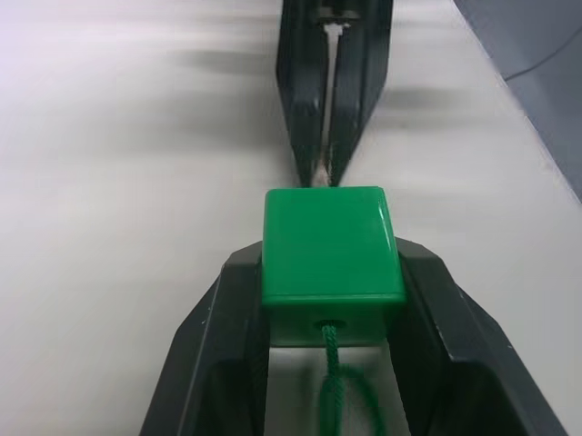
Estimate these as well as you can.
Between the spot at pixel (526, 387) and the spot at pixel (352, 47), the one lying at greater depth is the spot at pixel (352, 47).
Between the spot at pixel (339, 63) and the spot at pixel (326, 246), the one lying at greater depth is the spot at pixel (339, 63).
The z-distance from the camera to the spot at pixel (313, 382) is 8.5 cm.
